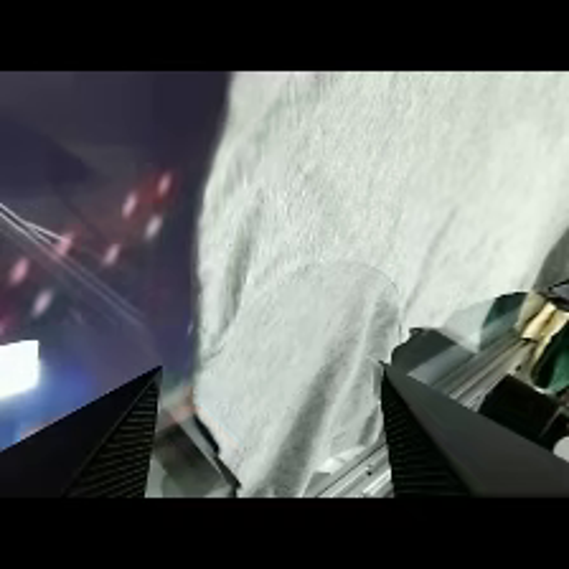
- camera depth of the point at (359, 227): 11 inches
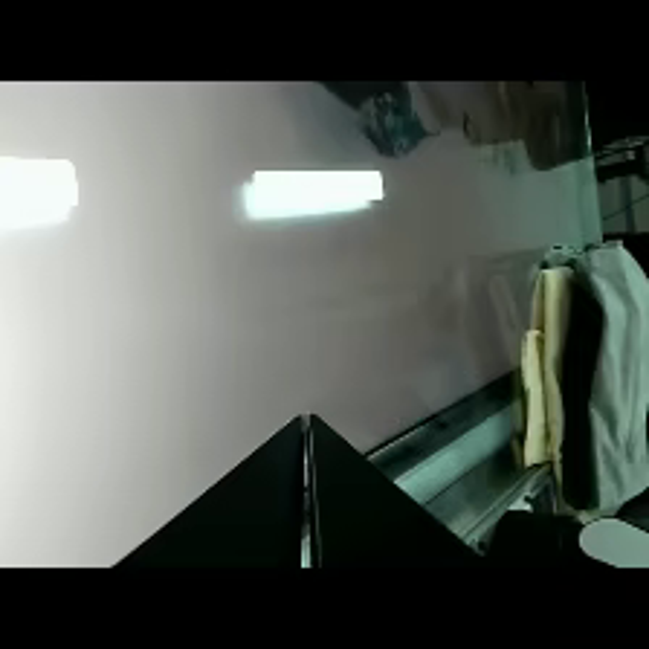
- camera depth of the point at (210, 207): 19 inches
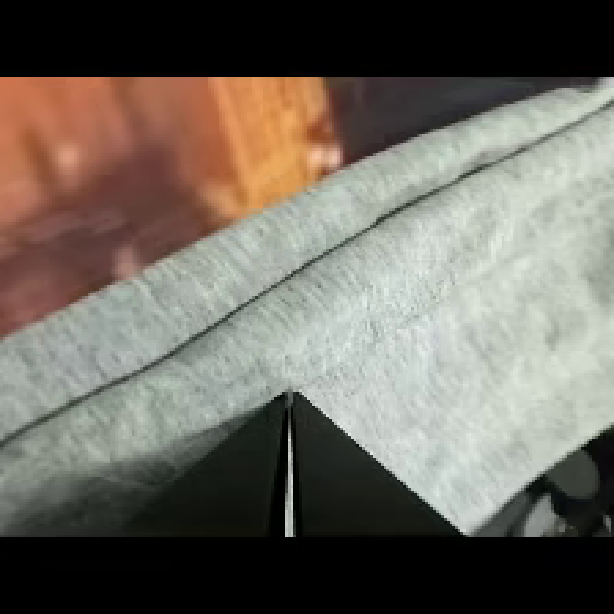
- camera depth of the point at (187, 182): 6 inches
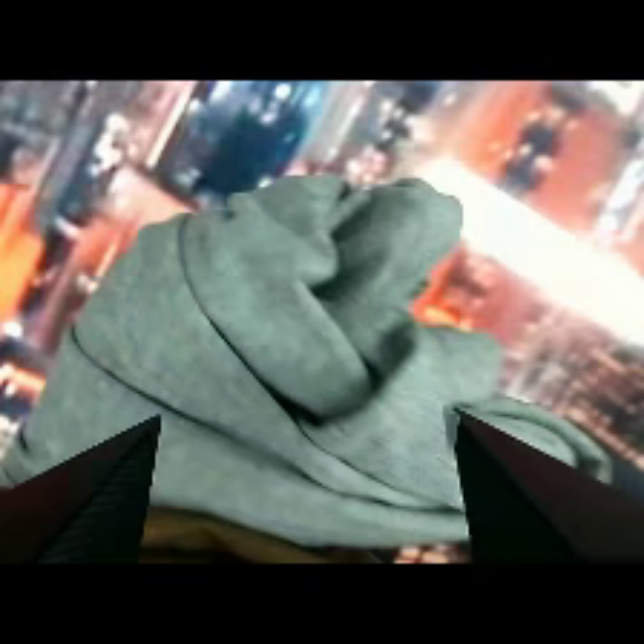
- camera depth of the point at (225, 110): 11 inches
